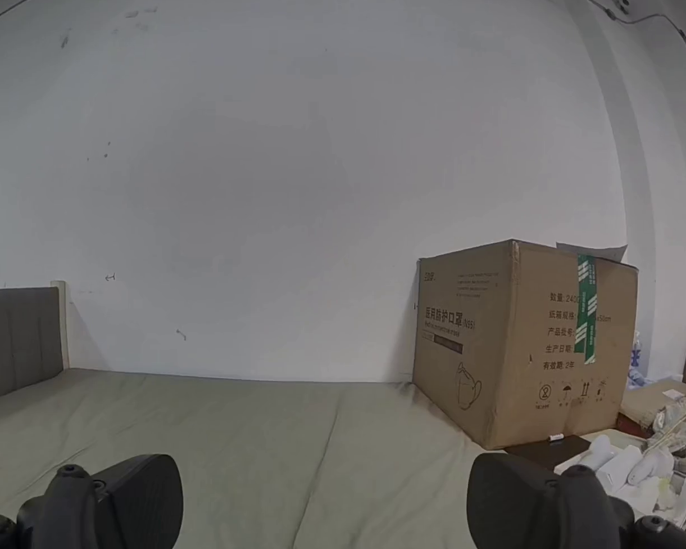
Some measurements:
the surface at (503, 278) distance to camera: 0.688 m.
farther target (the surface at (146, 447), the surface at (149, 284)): The surface at (149, 284).
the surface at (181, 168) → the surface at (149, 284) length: 0.485 m.
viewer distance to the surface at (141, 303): 1.101 m.
